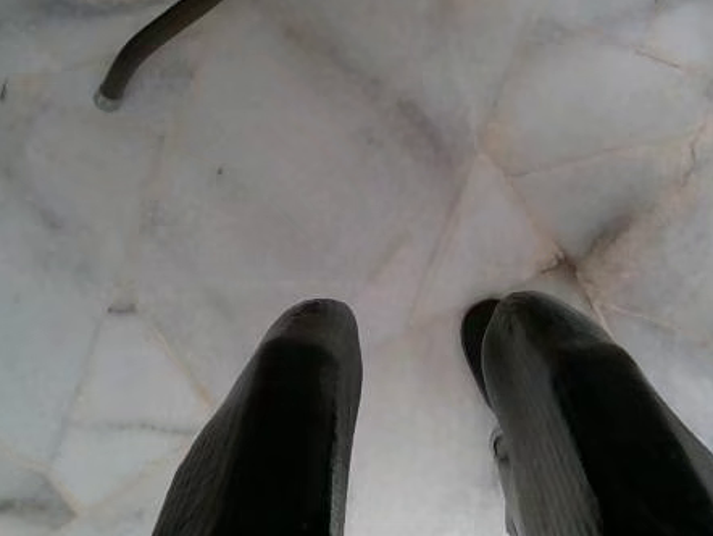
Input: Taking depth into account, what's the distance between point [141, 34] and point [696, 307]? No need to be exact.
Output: approx 58 cm
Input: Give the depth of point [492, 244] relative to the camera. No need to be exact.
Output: 64 cm, roughly.
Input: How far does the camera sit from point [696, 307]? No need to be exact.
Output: Its depth is about 61 cm.
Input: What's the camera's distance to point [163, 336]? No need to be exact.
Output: Somewhere near 70 cm.
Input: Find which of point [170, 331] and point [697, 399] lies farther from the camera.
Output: Point [170, 331] is further away.
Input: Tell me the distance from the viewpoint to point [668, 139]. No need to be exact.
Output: Looks like 62 cm.
